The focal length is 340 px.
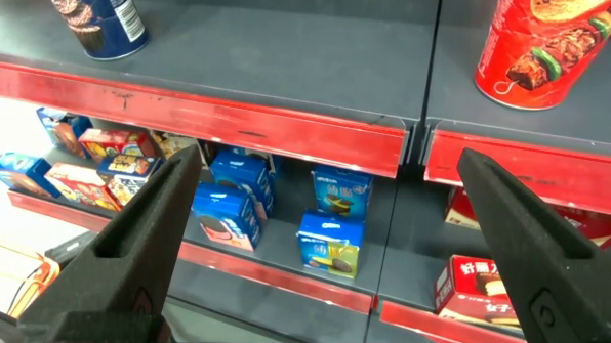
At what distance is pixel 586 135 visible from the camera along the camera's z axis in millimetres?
226

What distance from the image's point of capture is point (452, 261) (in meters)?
0.500

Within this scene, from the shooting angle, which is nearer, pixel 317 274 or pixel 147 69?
pixel 147 69

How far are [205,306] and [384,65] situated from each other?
987mm

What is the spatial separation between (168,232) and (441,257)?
61.5 cm

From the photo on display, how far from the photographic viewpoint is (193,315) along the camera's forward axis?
43.77 inches

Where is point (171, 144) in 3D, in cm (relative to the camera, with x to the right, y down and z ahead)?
(-29.3, -5.9, 73.5)

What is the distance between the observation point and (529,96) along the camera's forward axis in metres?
0.237

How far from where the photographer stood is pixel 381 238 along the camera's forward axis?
2.139 ft

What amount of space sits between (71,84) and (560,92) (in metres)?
0.428

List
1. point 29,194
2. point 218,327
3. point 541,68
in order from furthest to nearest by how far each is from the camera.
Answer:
point 218,327 > point 29,194 > point 541,68

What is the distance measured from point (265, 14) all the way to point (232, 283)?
2.829 feet

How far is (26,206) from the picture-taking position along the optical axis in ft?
2.626

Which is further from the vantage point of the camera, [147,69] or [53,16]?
[53,16]

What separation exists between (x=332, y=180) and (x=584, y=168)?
0.384 m

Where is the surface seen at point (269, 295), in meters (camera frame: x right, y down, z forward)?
(-0.108, 0.370, 1.000)

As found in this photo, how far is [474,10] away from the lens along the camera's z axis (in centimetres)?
33.6

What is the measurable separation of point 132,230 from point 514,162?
24.5cm

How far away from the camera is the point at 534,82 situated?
22.8 cm

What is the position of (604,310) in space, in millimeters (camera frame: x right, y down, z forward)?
(56, 26, 62)

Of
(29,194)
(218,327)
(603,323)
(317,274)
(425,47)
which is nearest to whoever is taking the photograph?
(603,323)

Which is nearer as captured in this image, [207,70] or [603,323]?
[603,323]

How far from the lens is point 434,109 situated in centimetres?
25.6
